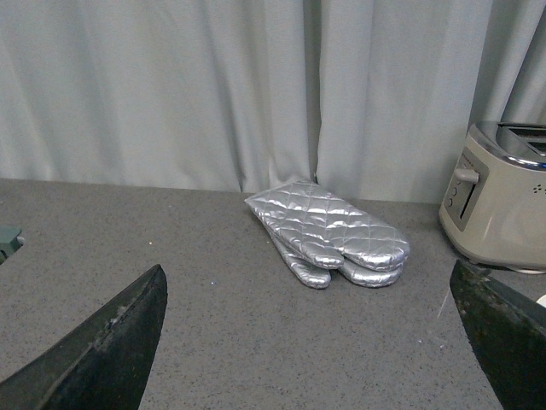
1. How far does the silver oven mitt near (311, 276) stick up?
About 2.1cm
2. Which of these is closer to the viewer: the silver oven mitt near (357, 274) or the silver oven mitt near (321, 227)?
The silver oven mitt near (357, 274)
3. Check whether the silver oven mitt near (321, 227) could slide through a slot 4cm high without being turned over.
Nope
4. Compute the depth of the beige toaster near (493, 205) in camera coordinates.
About 47.7cm
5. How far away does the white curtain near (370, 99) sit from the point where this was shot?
About 59.1cm
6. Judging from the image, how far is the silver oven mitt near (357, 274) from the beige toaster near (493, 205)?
About 21.5cm
